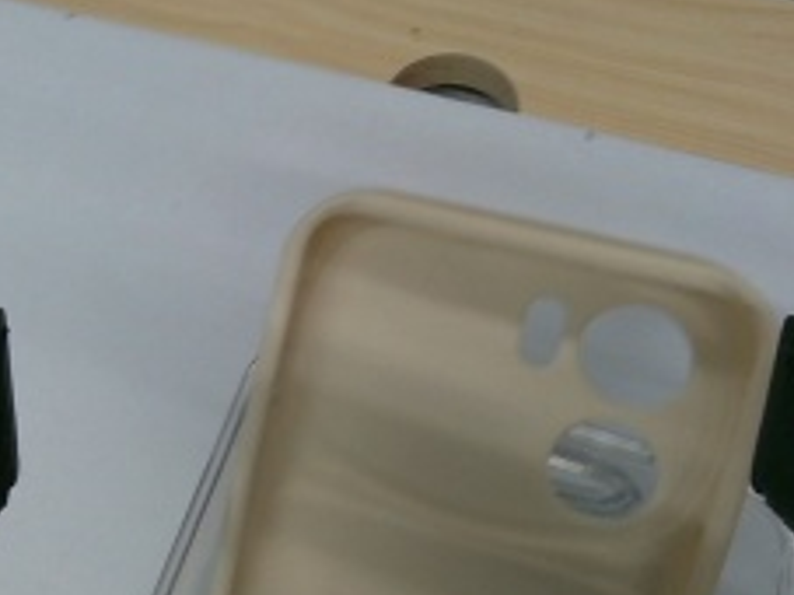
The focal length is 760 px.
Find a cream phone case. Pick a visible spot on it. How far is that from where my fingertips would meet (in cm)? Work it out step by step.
Where the fingertips would meet: pixel (366, 320), depth ≈ 11.2 cm
Cream phone case: pixel (424, 579), depth ≈ 19.3 cm
Ahead = object depth − fingertip depth = 19.3 − 11.2 = 8.1 cm
Right of the fingertips ≈ 2.1 cm
Down from the fingertips ≈ 7.1 cm
Distance = √(ahead² + right² + down²) = √(8.1² + 2.1² + 7.1²) = 11.0 cm
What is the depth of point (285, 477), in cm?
20.8
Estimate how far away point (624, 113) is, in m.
0.260
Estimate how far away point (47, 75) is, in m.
0.285
